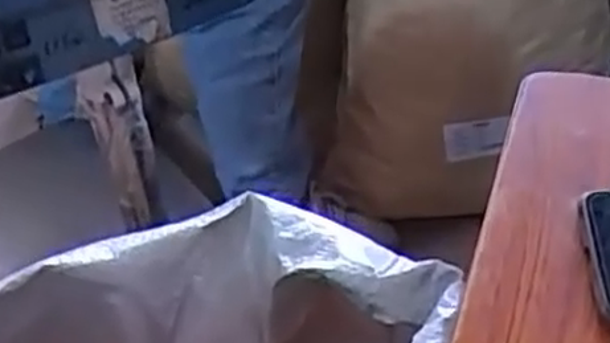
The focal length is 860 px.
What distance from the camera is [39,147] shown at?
1293 millimetres

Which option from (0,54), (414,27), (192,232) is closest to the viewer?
(192,232)

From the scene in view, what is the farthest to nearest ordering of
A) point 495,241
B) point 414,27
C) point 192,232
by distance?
point 414,27 → point 192,232 → point 495,241

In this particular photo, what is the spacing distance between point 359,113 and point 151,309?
0.65 metres

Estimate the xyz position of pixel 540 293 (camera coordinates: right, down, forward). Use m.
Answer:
(0.106, 0.055, 0.384)

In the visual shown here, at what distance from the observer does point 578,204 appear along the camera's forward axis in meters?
0.41

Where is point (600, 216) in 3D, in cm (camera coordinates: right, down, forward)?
(14.3, 2.2, 40.9)

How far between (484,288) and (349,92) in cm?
77.0

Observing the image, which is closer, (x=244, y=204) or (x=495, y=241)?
(x=495, y=241)

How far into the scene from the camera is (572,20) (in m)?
0.98

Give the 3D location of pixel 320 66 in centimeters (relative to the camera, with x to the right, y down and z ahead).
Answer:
(2.4, -15.2, 125.7)

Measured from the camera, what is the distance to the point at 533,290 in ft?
1.27

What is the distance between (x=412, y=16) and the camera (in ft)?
3.18

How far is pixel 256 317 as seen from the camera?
1.745 feet

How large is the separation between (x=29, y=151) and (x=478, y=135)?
659 mm

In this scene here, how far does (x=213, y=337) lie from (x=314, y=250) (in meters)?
0.08

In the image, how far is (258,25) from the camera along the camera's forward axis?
99.0 centimetres

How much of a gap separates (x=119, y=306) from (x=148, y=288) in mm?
21

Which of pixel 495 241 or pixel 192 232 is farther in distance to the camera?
pixel 192 232

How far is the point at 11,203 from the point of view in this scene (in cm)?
130.9

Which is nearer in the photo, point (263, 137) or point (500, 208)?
point (500, 208)

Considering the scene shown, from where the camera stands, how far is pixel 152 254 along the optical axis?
492 mm

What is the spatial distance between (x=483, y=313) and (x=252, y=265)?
0.18m
